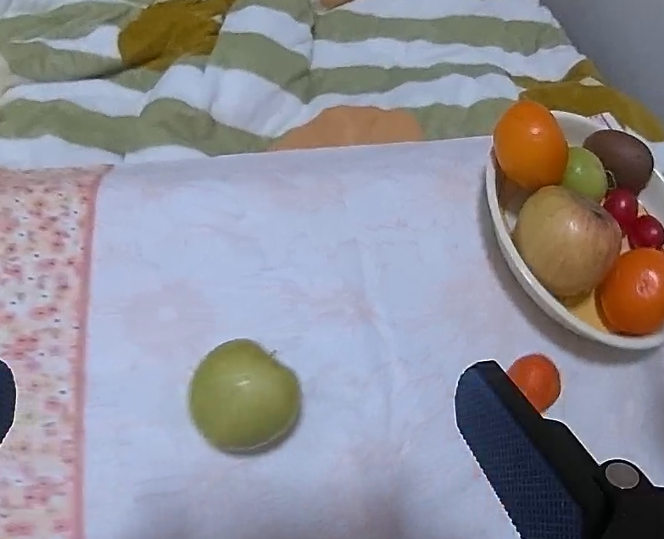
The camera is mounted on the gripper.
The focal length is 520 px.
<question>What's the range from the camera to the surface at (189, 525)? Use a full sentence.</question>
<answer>The surface at (189, 525) appears at a camera distance of 23.7 cm.</answer>
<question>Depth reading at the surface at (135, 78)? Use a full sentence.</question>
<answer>From where the picture was taken, the surface at (135, 78) is about 61.8 cm away.</answer>
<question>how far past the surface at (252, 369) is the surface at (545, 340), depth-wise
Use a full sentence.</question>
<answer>Seen from the camera, the surface at (545, 340) lies further off than the surface at (252, 369) by about 8.9 cm.</answer>
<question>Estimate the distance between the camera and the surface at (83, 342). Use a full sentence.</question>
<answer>In camera coordinates, the surface at (83, 342) has a depth of 27.1 cm.</answer>
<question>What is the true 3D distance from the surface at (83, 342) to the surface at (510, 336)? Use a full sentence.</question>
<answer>The direct distance between the surface at (83, 342) and the surface at (510, 336) works out to 25.9 cm.</answer>
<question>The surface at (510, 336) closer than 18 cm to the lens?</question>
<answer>Nope</answer>
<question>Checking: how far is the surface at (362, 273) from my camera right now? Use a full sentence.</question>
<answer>From where the picture was taken, the surface at (362, 273) is about 32.4 cm away.</answer>
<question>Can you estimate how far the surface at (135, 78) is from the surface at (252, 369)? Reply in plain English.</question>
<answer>Straight-line distance, the surface at (252, 369) to the surface at (135, 78): 53.2 cm.</answer>
